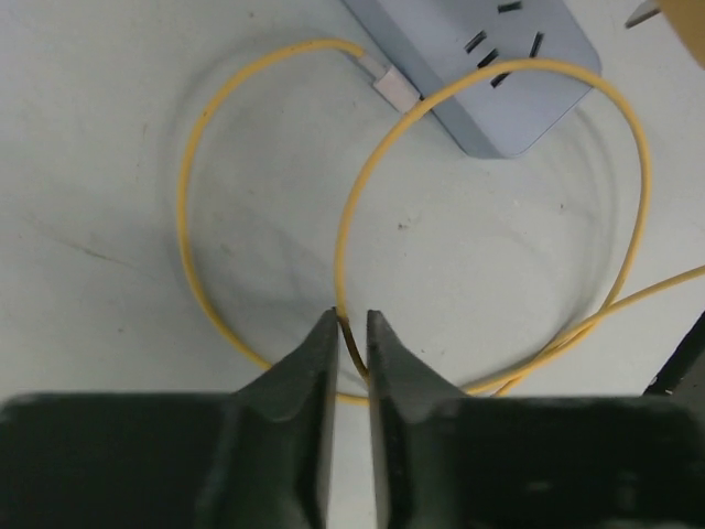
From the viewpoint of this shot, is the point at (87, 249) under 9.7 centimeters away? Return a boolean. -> False
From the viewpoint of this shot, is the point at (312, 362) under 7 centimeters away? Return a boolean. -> False
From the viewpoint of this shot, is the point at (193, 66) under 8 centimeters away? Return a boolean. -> False
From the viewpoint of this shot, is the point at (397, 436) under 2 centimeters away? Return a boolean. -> False
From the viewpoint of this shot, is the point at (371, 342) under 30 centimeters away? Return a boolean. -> True
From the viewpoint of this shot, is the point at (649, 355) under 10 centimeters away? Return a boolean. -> False
